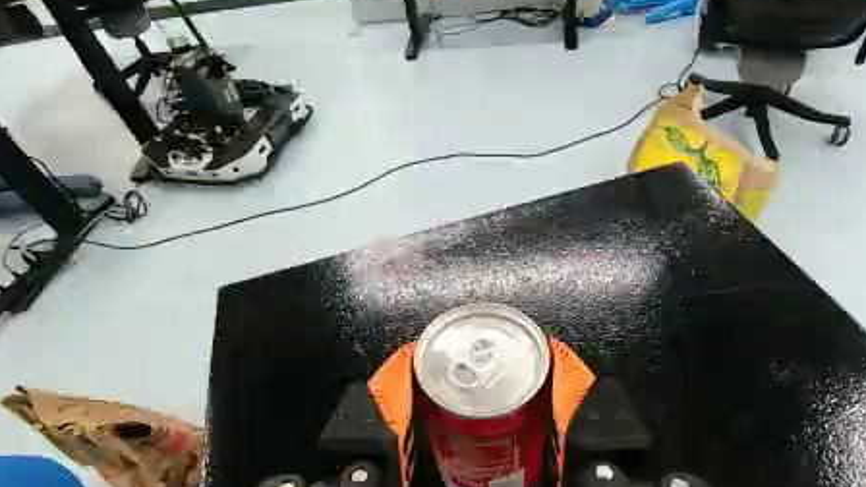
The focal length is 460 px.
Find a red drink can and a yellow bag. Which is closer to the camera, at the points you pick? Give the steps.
Red drink can: at (484, 356), depth ~ 19.1 cm
Yellow bag: at (677, 138), depth ~ 149.4 cm
Depths: 19.1 < 149.4
Answer: red drink can
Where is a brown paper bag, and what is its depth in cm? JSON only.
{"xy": [147, 453], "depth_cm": 89.4}
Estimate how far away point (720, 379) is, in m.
0.31
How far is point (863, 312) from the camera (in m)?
1.27
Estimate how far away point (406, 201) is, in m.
1.73
